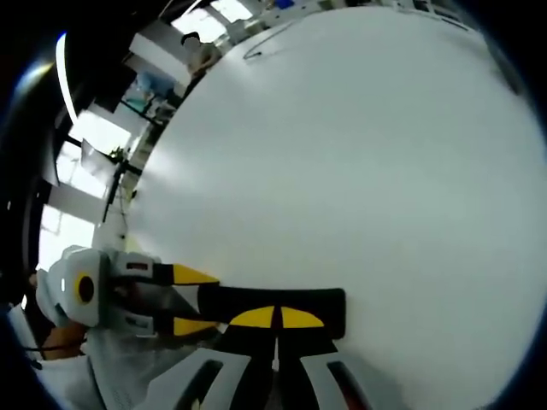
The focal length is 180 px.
Given the spot at (260, 220) and the spot at (137, 153), return the one farther from the camera.

The spot at (137, 153).

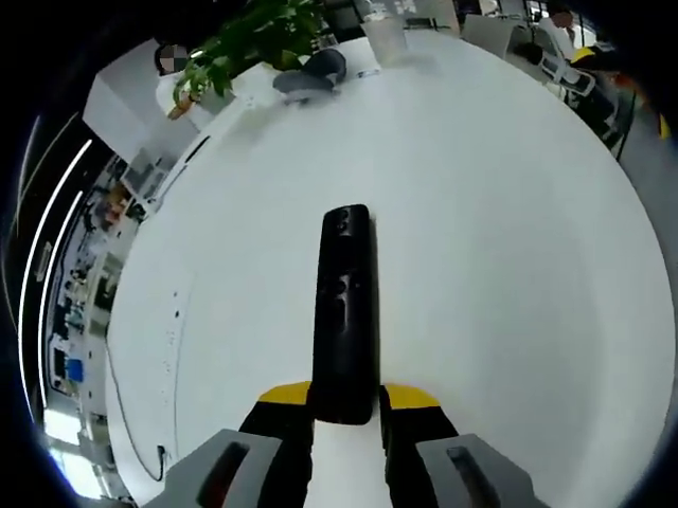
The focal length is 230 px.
Given the spot at (457, 217) and the spot at (343, 144), return the one farther from the camera.

The spot at (343, 144).

